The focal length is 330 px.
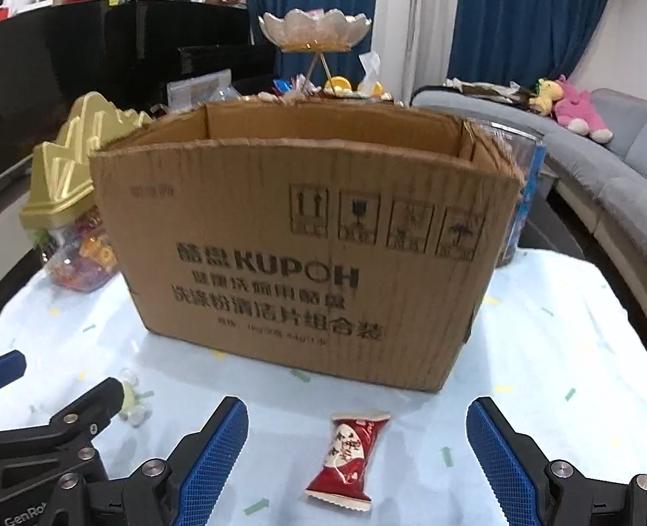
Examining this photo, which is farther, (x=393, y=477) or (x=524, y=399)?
(x=524, y=399)

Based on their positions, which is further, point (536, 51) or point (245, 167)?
point (536, 51)

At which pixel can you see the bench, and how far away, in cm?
(541,422), 17.0 cm

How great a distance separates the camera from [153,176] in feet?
0.494

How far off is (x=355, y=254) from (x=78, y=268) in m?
0.302

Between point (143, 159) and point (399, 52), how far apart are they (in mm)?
2481

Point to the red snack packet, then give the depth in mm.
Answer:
(347,459), 149 mm

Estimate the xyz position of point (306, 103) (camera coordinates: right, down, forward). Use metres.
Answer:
(-0.016, -0.132, 0.251)

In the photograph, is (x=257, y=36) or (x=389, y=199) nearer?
(x=389, y=199)

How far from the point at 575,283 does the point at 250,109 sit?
374 millimetres

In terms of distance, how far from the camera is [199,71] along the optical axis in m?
1.490

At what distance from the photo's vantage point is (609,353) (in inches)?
8.28

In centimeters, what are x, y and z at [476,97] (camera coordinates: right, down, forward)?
(86.1, -101.1, 163.7)

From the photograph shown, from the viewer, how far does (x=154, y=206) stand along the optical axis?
16.2 centimetres

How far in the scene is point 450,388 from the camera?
0.656ft

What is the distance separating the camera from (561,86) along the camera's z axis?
171.7 cm

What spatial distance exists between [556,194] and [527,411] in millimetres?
1696

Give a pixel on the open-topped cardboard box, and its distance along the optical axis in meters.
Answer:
[299, 261], 0.159 meters

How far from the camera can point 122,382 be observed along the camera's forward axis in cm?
19.3

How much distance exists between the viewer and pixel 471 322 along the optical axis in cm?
15.3
